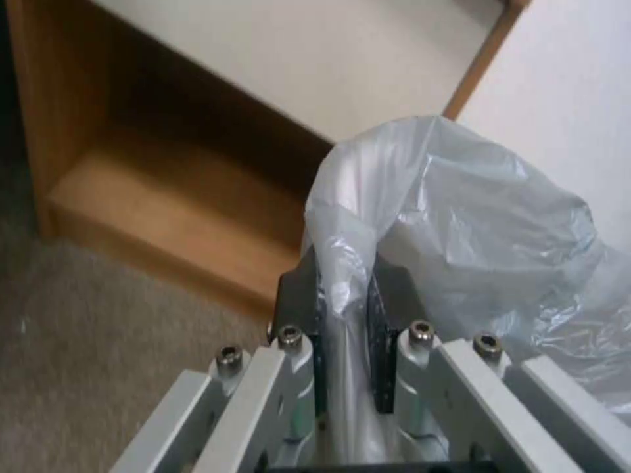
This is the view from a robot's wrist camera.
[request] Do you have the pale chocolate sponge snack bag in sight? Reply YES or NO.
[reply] NO
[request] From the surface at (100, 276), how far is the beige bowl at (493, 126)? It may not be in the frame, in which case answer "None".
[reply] None
